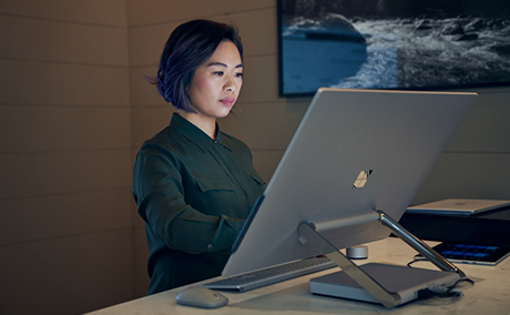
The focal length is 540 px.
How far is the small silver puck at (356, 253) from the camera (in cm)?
162.7
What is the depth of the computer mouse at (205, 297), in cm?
118.9
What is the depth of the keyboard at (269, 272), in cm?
141.1
